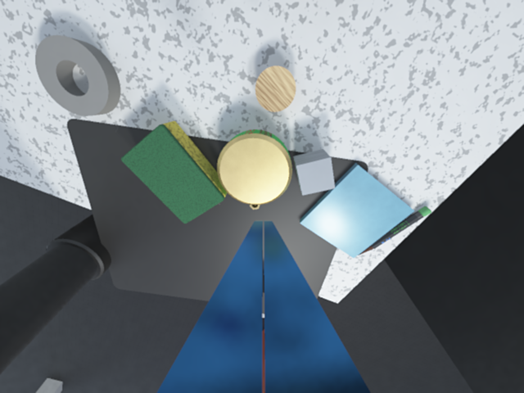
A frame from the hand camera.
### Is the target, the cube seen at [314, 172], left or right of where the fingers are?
right

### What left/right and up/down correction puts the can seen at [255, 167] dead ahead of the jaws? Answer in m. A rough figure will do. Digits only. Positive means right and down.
[-0.01, 0.00]

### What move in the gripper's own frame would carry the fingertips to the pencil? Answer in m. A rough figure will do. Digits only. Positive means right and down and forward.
[0.19, 0.09, 0.12]

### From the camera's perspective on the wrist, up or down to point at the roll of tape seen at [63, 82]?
up

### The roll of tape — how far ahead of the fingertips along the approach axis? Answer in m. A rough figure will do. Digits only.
0.13

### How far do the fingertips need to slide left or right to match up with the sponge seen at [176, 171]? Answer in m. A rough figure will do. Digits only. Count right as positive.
-0.10

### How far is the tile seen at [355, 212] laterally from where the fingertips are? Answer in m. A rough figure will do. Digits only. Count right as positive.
0.13

